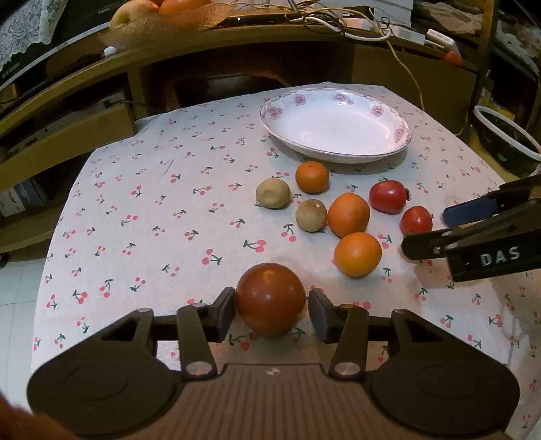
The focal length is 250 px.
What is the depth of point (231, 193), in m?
0.235
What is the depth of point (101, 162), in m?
0.287
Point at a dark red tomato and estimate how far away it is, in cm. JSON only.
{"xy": [271, 300], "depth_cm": 12.5}
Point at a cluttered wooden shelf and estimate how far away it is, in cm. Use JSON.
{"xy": [237, 41], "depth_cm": 31.1}
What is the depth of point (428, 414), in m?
0.036
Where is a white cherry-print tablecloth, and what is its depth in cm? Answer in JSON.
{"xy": [152, 203], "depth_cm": 23.0}
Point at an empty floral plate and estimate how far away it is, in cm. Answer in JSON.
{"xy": [338, 98], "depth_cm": 32.2}
